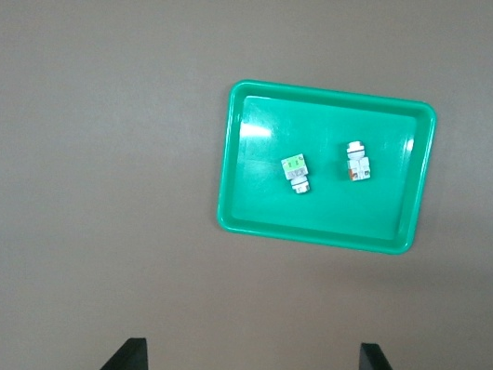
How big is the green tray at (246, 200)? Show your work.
True size ≈ 34.0 cm
Edge pixels: (222, 155), (424, 180)
Size in the image = sqrt((424 - 222)^2 + (180 - 155)^2) = 204 px
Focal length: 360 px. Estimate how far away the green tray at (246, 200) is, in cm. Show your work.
Depth = focal length * true size / size in the image = 360 * 34.0 / 204 = 60.0 cm
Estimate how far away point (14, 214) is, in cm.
65.8
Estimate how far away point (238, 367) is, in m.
0.69
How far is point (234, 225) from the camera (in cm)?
62.9
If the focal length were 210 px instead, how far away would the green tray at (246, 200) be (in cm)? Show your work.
Depth = focal length * true size / size in the image = 210 * 34.0 / 204 = 35.0 cm
